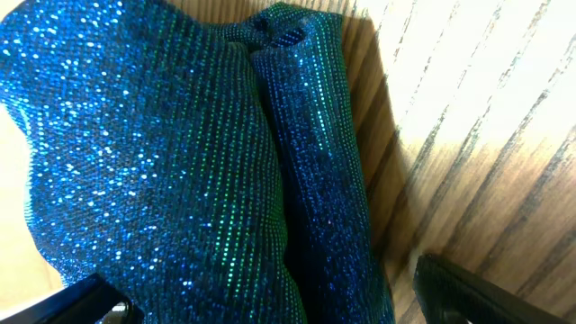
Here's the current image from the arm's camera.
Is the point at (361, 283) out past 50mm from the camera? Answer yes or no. Yes
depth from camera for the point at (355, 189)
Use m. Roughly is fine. 0.09m
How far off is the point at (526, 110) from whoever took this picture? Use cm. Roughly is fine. 7cm
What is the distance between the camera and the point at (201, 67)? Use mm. 76mm
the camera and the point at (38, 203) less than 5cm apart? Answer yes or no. No
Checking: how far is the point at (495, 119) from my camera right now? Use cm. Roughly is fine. 7cm
